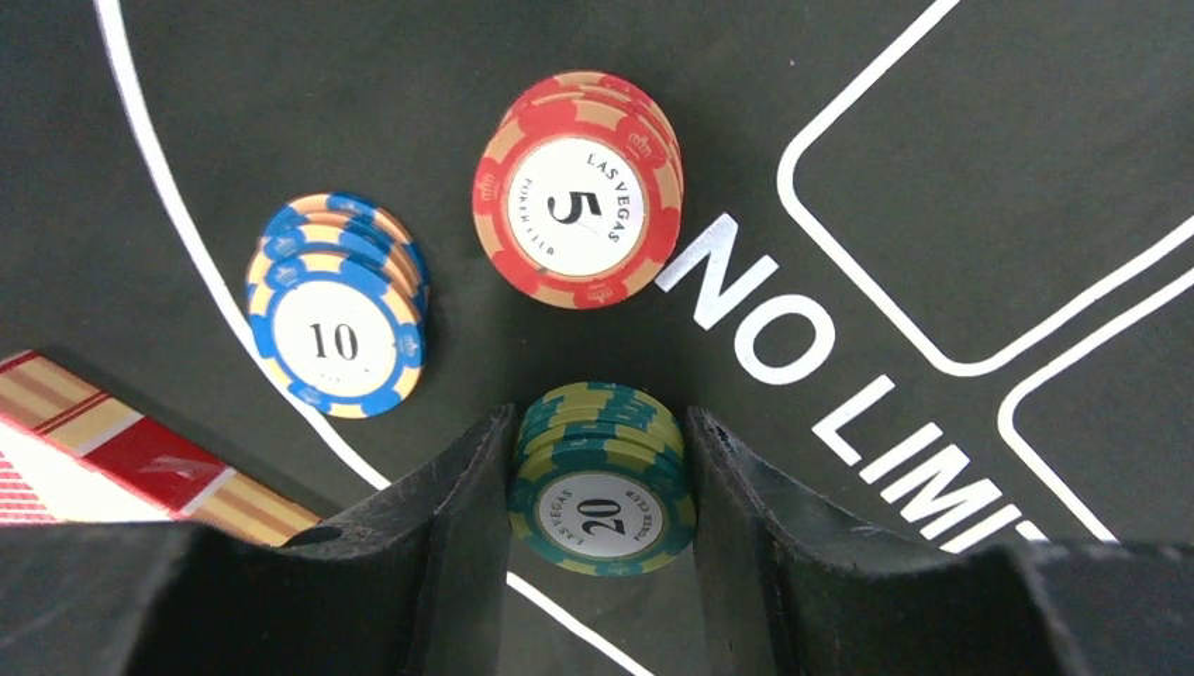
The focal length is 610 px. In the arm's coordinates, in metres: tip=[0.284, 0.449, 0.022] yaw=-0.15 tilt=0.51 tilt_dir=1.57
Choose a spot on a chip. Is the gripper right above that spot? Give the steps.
Chip: at (334, 320)
Where the gripper would land: (600, 454)
Error right in the picture ≈ -0.057 m
Error up in the picture ≈ 0.035 m
Picture right, in the arm's axes = (cos(yaw), sin(yaw)) = (cos(-0.15), sin(-0.15)) = (0.989, -0.149)
Picture up, in the arm's axes = (-sin(yaw), cos(yaw)) = (0.149, 0.989)
Move = error right × picture right + error up × picture up = -0.057 × (0.989, -0.149) + 0.035 × (0.149, 0.989) = (-0.051, 0.043) m
New position = tip + move = (0.284, 0.449) + (-0.051, 0.043) = (0.233, 0.492) m
Distance to move = √((-0.051)² + 0.043²) = 0.067 m
Lined up (within 0.02 m)? 0.067 ≥ 0.02, so no
